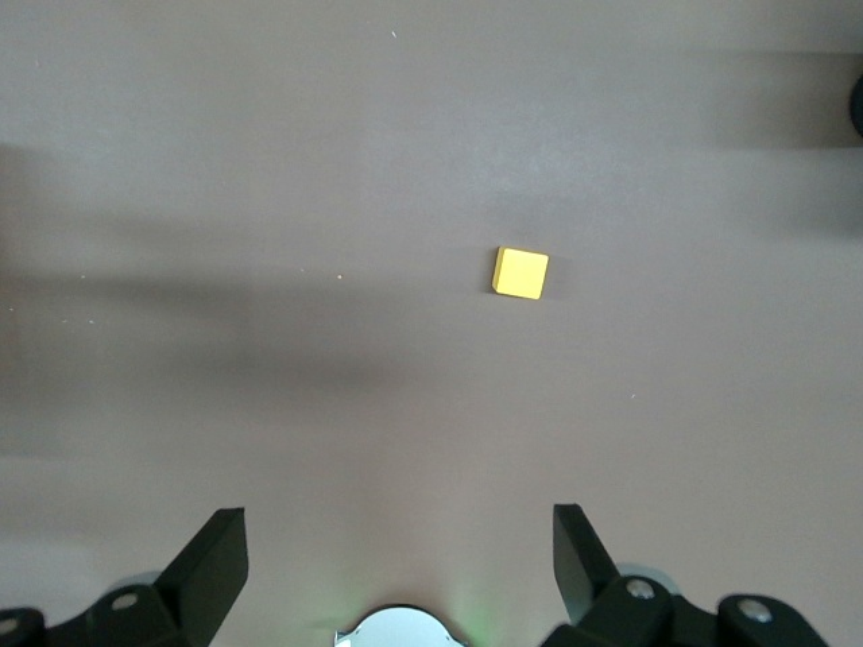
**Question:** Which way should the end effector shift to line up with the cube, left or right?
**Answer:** Confirmed: right.

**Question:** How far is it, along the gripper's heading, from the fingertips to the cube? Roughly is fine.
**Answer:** Around 0.43 meters to go.

